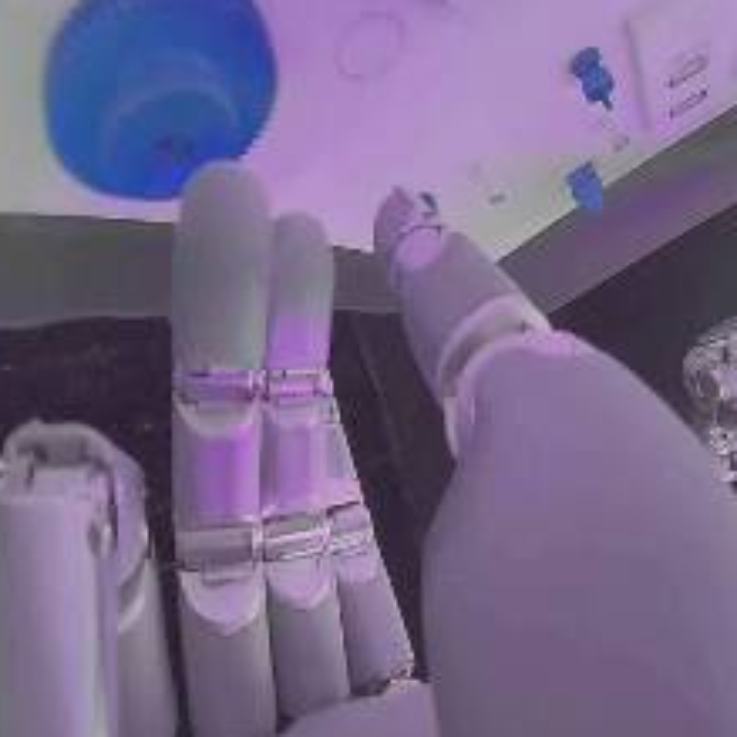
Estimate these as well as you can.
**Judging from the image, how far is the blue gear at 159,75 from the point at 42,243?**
The distance separating the blue gear at 159,75 and the point at 42,243 is roughly 8.9 centimeters.

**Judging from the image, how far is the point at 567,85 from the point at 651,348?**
The distance separating the point at 567,85 and the point at 651,348 is roughly 64.8 centimeters.

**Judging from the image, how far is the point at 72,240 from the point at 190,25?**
The distance separating the point at 72,240 and the point at 190,25 is roughly 9.6 centimeters.

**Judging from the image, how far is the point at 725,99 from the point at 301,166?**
The distance separating the point at 725,99 and the point at 301,166 is roughly 26.8 centimeters.

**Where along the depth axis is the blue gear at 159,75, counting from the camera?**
The blue gear at 159,75 is at a depth of 9.0 centimeters.

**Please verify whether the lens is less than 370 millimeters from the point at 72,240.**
Yes.

